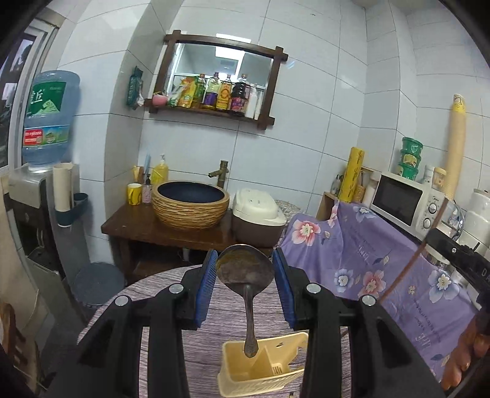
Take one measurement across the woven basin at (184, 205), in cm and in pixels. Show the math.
Physical size ~ 34.1 cm
Edges: (152, 205), (228, 205)
Size in the image = 228 - 152 = 76 px
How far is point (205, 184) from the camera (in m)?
1.040
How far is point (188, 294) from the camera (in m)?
0.077
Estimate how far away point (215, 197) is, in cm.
98.5
